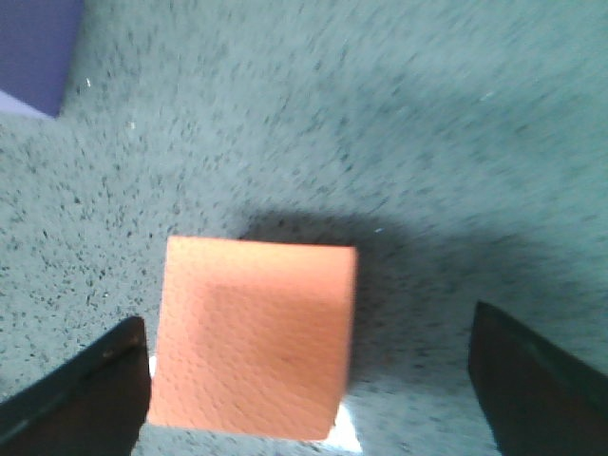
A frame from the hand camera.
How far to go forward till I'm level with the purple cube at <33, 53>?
approximately 11.3 cm

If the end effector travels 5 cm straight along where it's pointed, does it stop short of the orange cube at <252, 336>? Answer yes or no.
no

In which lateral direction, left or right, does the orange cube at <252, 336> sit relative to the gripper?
left

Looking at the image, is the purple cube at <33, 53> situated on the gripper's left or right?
left

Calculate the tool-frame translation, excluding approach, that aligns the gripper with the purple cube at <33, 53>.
11.7 cm to the left, 6.5 cm up

